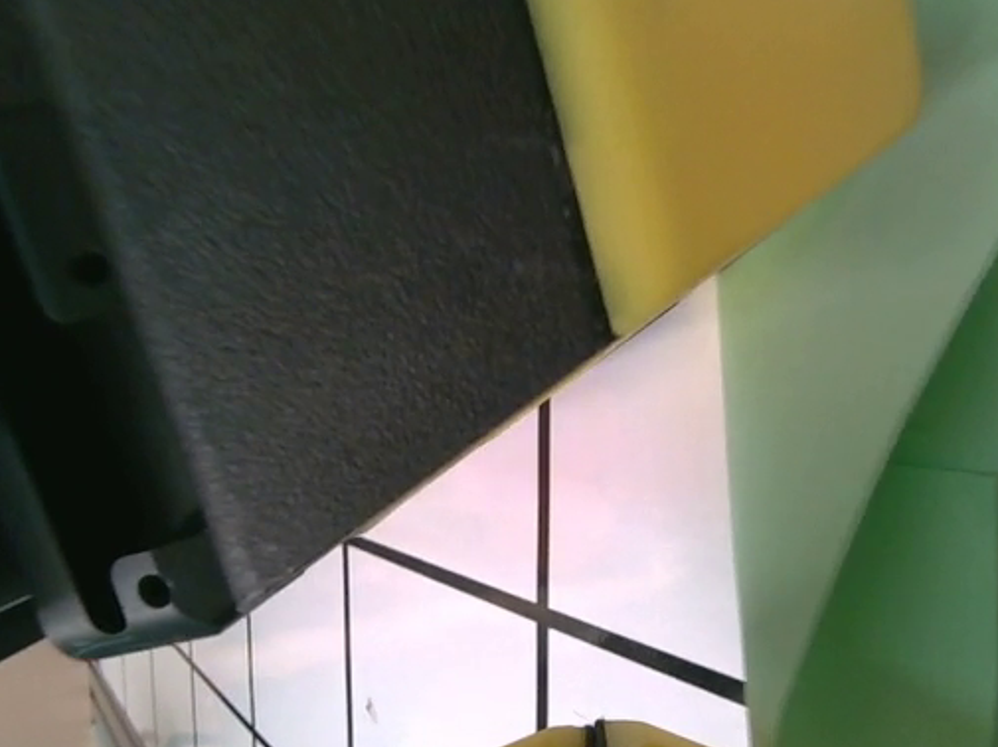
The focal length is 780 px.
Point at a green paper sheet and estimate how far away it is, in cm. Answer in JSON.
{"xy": [886, 730], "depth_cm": 10.3}
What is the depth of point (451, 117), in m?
0.05
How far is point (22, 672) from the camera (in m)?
0.66
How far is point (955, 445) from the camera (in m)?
0.09
